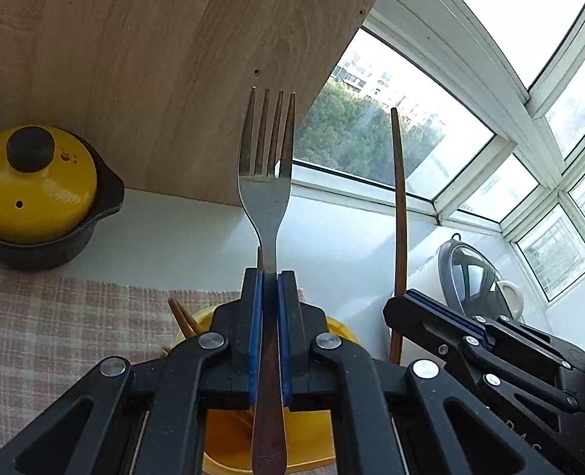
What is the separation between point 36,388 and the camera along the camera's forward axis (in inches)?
7.47

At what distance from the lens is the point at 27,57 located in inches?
7.86

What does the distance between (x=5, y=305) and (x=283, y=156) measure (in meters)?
0.302

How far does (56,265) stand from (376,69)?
54.6cm

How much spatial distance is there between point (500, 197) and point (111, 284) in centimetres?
132.7

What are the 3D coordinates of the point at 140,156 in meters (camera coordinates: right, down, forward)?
(-0.191, -0.099, 0.356)

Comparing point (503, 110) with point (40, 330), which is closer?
point (40, 330)

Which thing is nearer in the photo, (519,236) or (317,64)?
(317,64)

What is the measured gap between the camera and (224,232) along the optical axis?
1.437ft

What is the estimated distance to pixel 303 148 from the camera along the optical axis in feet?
1.899

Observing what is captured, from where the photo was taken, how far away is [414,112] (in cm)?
58.1

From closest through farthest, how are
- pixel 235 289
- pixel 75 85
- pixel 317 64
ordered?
pixel 75 85
pixel 317 64
pixel 235 289

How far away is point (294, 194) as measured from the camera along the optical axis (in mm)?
580

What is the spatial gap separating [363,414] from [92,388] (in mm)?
61

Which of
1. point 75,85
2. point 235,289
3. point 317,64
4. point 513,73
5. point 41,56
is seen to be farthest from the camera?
point 513,73

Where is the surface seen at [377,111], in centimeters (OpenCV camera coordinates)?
(16.7, -23.5, 55.5)

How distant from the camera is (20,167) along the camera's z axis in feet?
0.640

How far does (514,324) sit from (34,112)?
47.6 centimetres

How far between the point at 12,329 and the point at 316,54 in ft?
1.456

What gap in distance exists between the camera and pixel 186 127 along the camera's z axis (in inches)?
13.67

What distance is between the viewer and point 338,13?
0.945ft

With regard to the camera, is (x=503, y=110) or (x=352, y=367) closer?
(x=352, y=367)

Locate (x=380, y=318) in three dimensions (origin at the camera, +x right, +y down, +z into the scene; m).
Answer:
(0.147, 0.137, 0.502)
